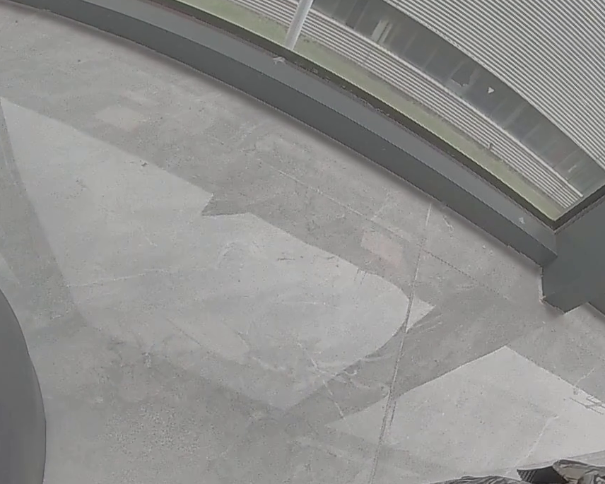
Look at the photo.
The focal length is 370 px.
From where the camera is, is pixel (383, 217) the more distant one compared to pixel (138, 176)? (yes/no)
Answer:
yes
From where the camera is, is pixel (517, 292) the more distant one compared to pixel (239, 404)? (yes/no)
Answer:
yes
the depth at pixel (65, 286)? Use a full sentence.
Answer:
From the viewpoint of this photo, pixel (65, 286) is 13.1 inches away.
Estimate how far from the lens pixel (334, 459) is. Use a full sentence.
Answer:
From where the picture was taken, pixel (334, 459) is about 12.6 inches away.
